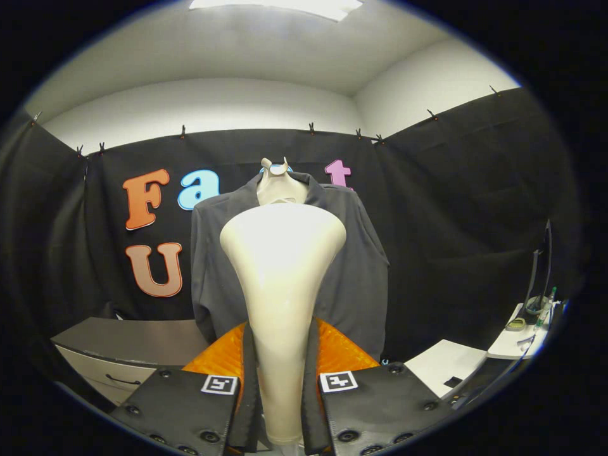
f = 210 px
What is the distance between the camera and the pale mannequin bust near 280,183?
48.2 centimetres
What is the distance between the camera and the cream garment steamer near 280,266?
13.0 centimetres
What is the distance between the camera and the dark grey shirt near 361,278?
47.2 centimetres
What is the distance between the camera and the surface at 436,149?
107.8 centimetres
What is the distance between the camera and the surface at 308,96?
172.5 centimetres
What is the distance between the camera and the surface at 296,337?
10.9 centimetres
